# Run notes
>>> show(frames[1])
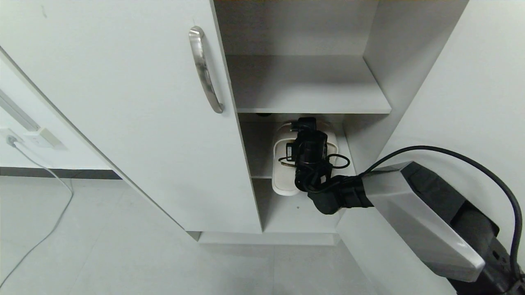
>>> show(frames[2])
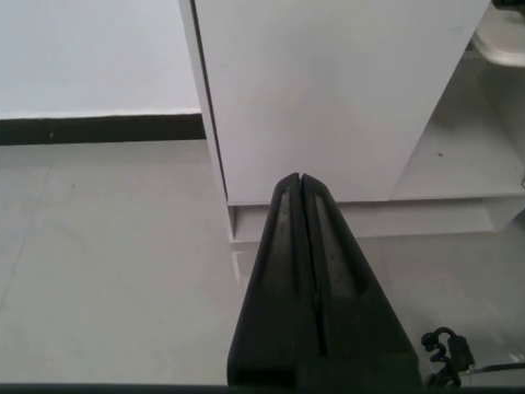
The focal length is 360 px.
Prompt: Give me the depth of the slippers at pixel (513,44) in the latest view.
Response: 0.326 metres

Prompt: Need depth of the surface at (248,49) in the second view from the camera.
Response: 0.296 metres

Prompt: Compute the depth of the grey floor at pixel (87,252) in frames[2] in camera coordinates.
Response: 0.589 metres

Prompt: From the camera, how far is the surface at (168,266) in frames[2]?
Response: 0.577 metres

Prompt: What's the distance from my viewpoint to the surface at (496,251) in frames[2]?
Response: 0.600 metres

